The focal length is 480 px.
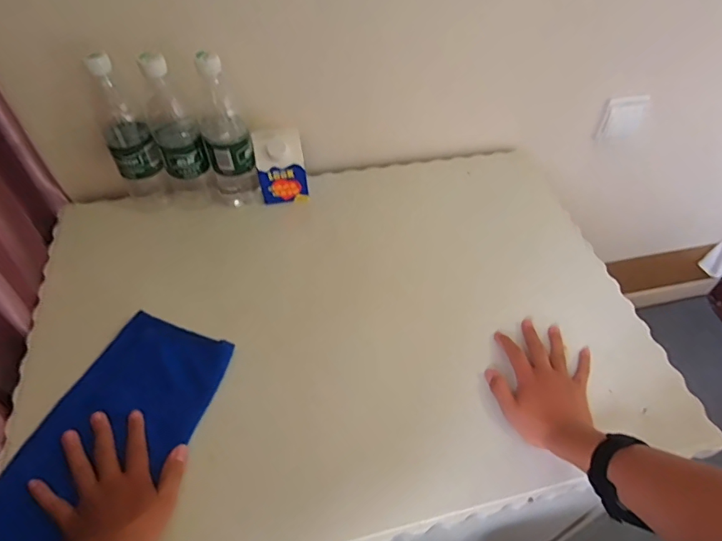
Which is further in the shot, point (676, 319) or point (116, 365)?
point (676, 319)

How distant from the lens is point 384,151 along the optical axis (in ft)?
3.491

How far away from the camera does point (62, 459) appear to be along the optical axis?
1.704 ft

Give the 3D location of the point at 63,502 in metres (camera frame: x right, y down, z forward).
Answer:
(-0.293, 0.231, 0.490)

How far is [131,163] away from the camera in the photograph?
2.375 feet

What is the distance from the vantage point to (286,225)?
0.778 m

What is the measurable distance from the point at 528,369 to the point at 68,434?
1.708 feet

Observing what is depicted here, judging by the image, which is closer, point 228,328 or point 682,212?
point 228,328

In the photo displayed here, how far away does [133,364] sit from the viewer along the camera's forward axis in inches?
23.46

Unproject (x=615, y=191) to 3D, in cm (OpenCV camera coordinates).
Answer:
(66.9, -20.6, 122.6)

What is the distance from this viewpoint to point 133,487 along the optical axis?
1.614ft

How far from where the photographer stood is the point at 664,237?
1267mm

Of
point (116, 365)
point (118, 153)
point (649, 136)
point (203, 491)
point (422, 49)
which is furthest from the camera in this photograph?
point (649, 136)

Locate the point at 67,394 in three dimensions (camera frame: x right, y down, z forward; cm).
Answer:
(-33.7, 14.5, 57.9)

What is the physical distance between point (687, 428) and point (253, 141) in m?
0.693

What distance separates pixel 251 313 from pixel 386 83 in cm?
59.4

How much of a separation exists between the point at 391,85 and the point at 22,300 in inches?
29.02

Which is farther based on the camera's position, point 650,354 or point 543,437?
point 650,354

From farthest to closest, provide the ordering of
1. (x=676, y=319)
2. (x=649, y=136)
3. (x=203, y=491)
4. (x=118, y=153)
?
(x=676, y=319), (x=649, y=136), (x=118, y=153), (x=203, y=491)

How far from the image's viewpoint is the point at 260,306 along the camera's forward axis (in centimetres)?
67.8

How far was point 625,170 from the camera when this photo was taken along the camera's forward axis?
1.188m

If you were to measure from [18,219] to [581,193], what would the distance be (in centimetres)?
118.3

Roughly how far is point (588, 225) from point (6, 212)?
123.5 centimetres
